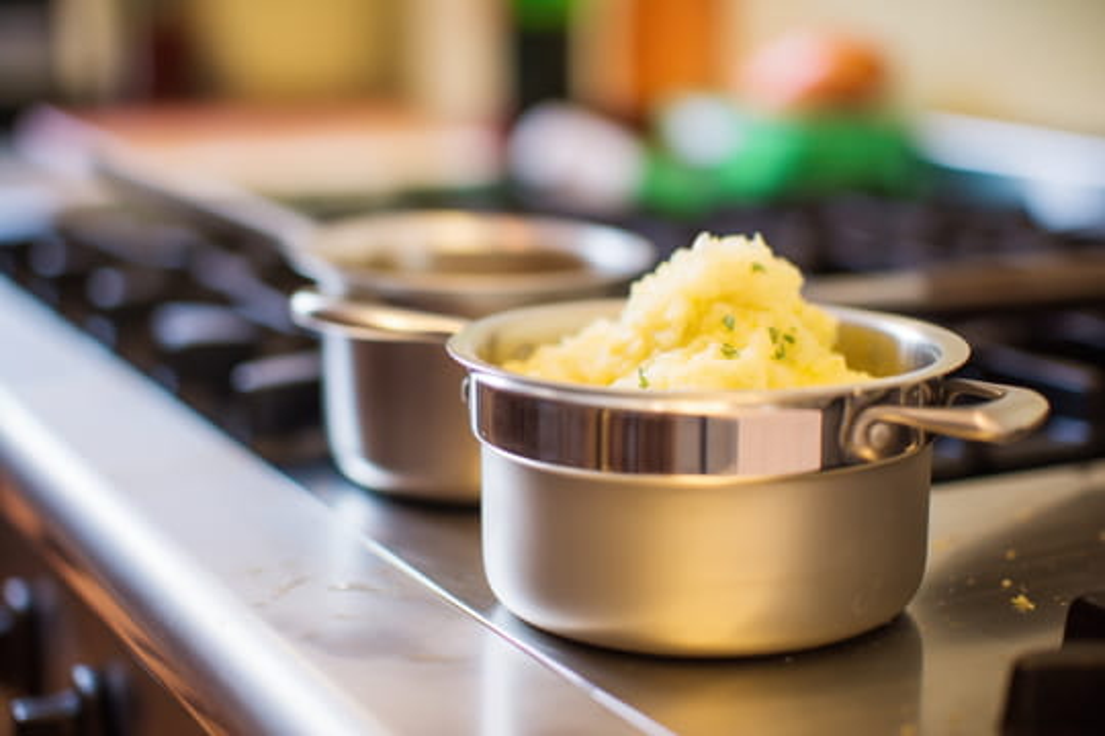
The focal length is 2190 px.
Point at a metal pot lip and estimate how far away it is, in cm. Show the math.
Location: (696, 401)
Edge pixels: (447, 348), (958, 364)
Size in pixels = sqrt((958 - 447)^2 + (364 - 348)^2) = 511 px
Actual size: about 15.1 cm
Distance = focal length * actual size / size in pixels = 2190 * 15.1 / 511 = 64.7 cm
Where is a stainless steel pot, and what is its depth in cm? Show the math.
Location: (719, 489)
Edge pixels: (481, 501), (1042, 416)
Size in pixels = sqrt((1042 - 481)^2 + (501 - 416)^2) = 567 px
Actual size: about 16.0 cm
Distance = focal length * actual size / size in pixels = 2190 * 16.0 / 567 = 61.8 cm
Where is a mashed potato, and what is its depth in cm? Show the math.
Location: (704, 328)
Edge pixels: (508, 364), (831, 315)
Size in pixels = sqrt((831 - 508)^2 + (364 - 315)^2) = 327 px
Actual size: about 9.9 cm
Distance = focal length * actual size / size in pixels = 2190 * 9.9 / 327 = 66.3 cm
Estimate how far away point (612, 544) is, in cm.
61.9
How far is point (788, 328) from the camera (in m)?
0.66
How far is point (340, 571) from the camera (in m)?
0.72
